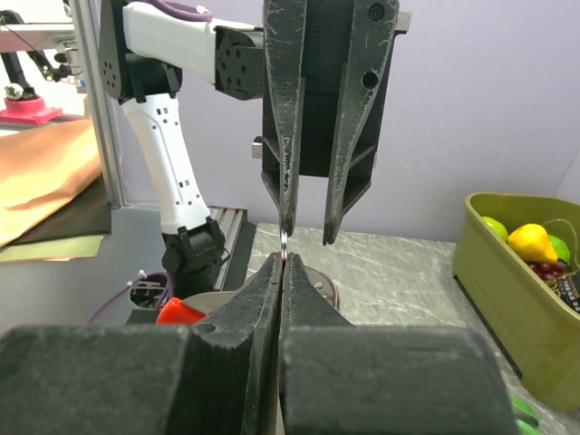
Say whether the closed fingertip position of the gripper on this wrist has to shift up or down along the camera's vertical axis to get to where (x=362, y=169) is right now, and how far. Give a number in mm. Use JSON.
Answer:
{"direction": "up", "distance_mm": 47}

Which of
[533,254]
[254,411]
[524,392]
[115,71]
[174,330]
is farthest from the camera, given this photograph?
[533,254]

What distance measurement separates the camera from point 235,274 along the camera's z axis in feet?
2.254

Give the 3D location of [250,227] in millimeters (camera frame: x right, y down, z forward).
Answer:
(-107, 29, 831)

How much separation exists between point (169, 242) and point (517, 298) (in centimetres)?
53.0

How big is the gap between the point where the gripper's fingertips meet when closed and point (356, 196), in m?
0.073

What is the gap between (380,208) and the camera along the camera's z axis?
0.861m

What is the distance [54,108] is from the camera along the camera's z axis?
125.3 cm

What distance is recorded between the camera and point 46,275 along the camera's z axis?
0.622 metres

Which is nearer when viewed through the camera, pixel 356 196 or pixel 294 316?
pixel 294 316

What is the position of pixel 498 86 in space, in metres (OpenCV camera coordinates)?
(0.408, -0.261, 0.713)

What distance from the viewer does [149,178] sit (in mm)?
823

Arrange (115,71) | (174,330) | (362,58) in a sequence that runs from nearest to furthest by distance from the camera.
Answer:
(174,330)
(362,58)
(115,71)

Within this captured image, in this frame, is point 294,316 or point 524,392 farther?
point 524,392

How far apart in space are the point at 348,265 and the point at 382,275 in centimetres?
7.3

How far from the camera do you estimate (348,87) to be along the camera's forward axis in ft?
0.569

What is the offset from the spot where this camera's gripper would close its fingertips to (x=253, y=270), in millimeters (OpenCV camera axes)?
(-80, 89, 551)

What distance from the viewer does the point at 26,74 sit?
1177 mm

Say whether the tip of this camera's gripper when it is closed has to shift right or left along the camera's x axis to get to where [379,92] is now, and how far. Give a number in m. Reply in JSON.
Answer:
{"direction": "right", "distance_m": 0.051}

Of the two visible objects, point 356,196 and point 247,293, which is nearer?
point 247,293

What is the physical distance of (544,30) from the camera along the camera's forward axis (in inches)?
26.01

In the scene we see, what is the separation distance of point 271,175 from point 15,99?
1367 millimetres

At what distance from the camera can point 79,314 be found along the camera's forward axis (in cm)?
55.8

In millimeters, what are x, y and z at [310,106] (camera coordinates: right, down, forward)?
(7, -58, 190)

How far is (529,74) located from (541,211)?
279 millimetres

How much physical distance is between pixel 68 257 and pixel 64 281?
66mm

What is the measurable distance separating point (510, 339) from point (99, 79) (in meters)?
0.880
